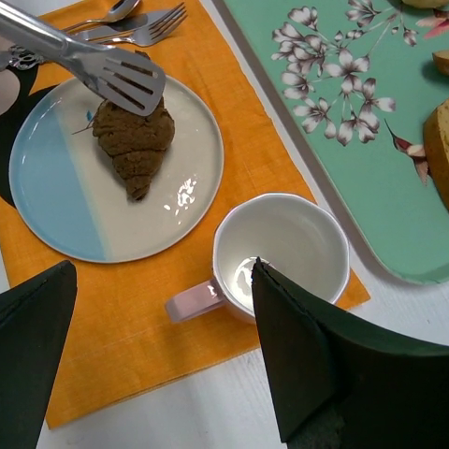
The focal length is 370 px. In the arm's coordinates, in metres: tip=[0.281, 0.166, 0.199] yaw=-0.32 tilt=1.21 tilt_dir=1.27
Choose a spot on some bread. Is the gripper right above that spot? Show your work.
Bread: at (134, 140)
Where the gripper would land: (172, 300)
Gap right in the picture ≈ -0.039 m
Gap up in the picture ≈ 0.146 m
Picture right, in the arm's axes = (cos(yaw), sin(yaw)) = (cos(-0.32), sin(-0.32)) = (0.949, -0.315)
Picture up, in the arm's axes = (-sin(yaw), cos(yaw)) = (0.315, 0.949)
Move = gap right × picture right + gap up × picture up = -0.039 × (0.949, -0.315) + 0.146 × (0.315, 0.949) = (0.009, 0.151) m
Goal = tip + move = (0.281, 0.166) + (0.009, 0.151) = (0.290, 0.317) m
Distance to move = √(0.009² + 0.151²) = 0.151 m
Lined up (within 0.02 m)? 0.151 ≥ 0.02, so no
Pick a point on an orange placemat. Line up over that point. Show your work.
Orange placemat: at (132, 318)
Where the gripper would land: (172, 300)
Gap right in the picture ≈ -0.039 m
Gap up in the picture ≈ -0.003 m
Picture right, in the arm's axes = (cos(yaw), sin(yaw)) = (cos(-0.32), sin(-0.32)) = (0.949, -0.315)
Picture up, in the arm's axes = (-sin(yaw), cos(yaw)) = (0.315, 0.949)
Move = gap right × picture right + gap up × picture up = -0.039 × (0.949, -0.315) + (-0.003) × (0.315, 0.949) = (-0.038, 0.009) m
Goal = tip + move = (0.281, 0.166) + (-0.038, 0.009) = (0.243, 0.175) m
Distance to move = √((-0.038)² + 0.009²) = 0.039 m
Already lined up (within 0.02 m)? 0.039 ≥ 0.02, so no
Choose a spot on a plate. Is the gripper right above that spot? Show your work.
Plate: at (57, 196)
Where the gripper would land: (172, 300)
Gap right in the picture ≈ -0.116 m
Gap up in the picture ≈ 0.109 m
Picture right, in the arm's axes = (cos(yaw), sin(yaw)) = (cos(-0.32), sin(-0.32)) = (0.949, -0.315)
Picture up, in the arm's axes = (-sin(yaw), cos(yaw)) = (0.315, 0.949)
Move = gap right × picture right + gap up × picture up = -0.116 × (0.949, -0.315) + 0.109 × (0.315, 0.949) = (-0.076, 0.140) m
Goal = tip + move = (0.281, 0.166) + (-0.076, 0.140) = (0.205, 0.306) m
Distance to move = √((-0.076)² + 0.140²) = 0.159 m
Lined up (within 0.02 m)? 0.159 ≥ 0.02, so no
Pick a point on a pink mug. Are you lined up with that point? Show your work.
Pink mug: at (282, 248)
Where the gripper would land: (172, 300)
Gap right in the picture ≈ 0.079 m
Gap up in the picture ≈ 0.043 m
Picture right, in the arm's axes = (cos(yaw), sin(yaw)) = (cos(-0.32), sin(-0.32)) = (0.949, -0.315)
Picture up, in the arm's axes = (-sin(yaw), cos(yaw)) = (0.315, 0.949)
Move = gap right × picture right + gap up × picture up = 0.079 × (0.949, -0.315) + 0.043 × (0.315, 0.949) = (0.089, 0.016) m
Goal = tip + move = (0.281, 0.166) + (0.089, 0.016) = (0.370, 0.182) m
Distance to move = √(0.089² + 0.016²) = 0.090 m
Lined up (within 0.02 m)? 0.090 ≥ 0.02, so no
